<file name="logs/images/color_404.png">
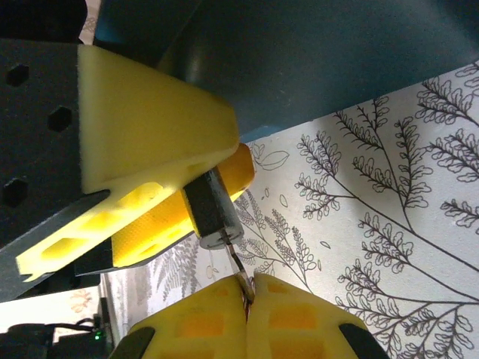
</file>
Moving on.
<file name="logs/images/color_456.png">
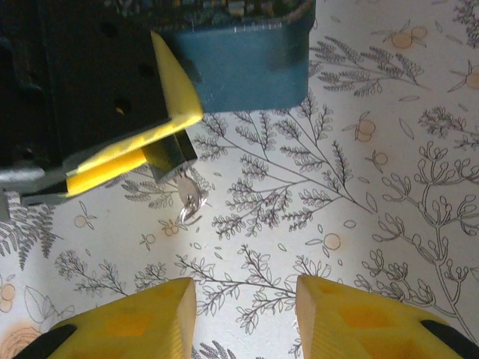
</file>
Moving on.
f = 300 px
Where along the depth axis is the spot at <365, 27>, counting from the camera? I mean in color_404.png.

65mm.

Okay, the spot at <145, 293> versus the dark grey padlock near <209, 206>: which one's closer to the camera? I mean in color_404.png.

The dark grey padlock near <209, 206>.

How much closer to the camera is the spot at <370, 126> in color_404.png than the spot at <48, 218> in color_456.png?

105mm.

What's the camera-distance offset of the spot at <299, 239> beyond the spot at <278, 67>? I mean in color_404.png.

37mm.

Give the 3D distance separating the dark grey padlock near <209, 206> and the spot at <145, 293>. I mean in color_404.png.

266mm.

